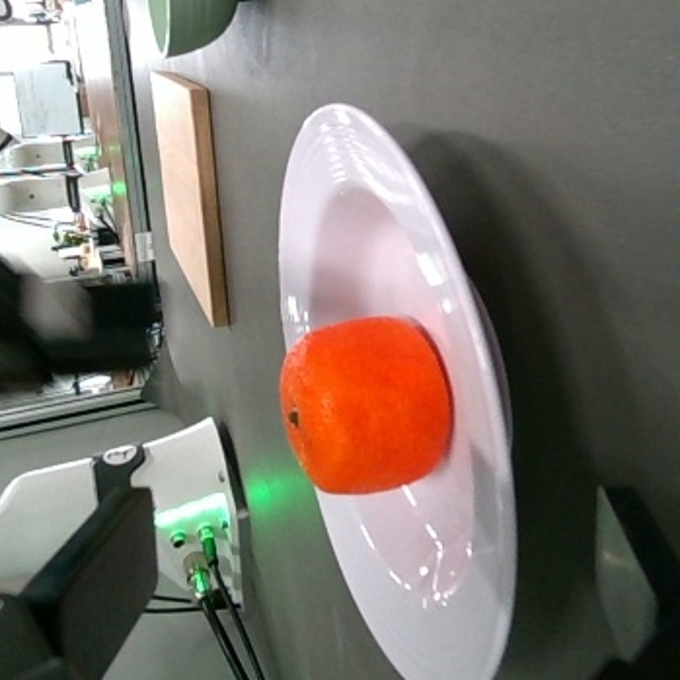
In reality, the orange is 6 cm wide.
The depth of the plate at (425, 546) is 29 cm.
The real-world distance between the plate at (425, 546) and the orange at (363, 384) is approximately 8 cm.
